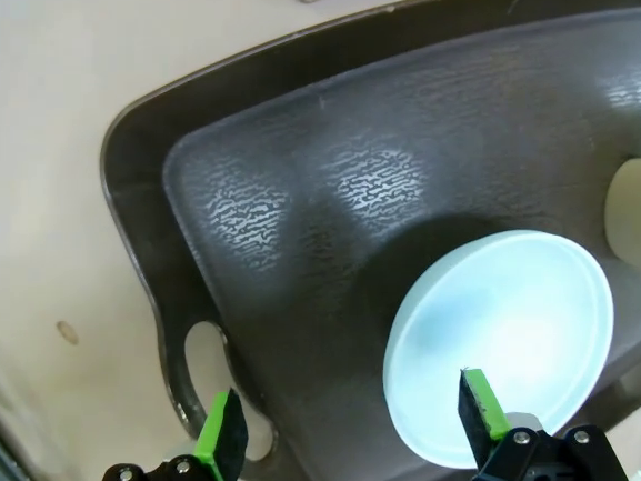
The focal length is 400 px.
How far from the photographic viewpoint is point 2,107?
141 mm

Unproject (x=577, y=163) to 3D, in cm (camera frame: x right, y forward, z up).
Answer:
(15.7, 20.9, 4.7)

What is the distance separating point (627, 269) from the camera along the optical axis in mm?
237

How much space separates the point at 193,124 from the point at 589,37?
240 mm

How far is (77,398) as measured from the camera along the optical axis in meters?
0.182

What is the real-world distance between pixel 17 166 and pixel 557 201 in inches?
11.43

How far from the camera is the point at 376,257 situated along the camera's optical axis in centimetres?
19.4

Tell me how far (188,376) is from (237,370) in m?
0.025

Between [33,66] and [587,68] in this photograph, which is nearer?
[33,66]

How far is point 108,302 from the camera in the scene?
0.173 metres

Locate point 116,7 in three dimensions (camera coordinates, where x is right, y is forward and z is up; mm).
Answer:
(-93, 144, 105)

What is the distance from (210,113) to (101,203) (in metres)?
0.063

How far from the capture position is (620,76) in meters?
0.201

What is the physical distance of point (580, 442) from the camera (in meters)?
0.077

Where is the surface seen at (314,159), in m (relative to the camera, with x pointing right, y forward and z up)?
(-0.002, 0.177, 0.036)

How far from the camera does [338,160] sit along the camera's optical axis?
0.179 metres

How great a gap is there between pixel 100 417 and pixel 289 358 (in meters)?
0.115

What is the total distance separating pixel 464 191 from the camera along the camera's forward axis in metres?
0.195

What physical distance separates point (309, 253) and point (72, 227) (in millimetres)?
113
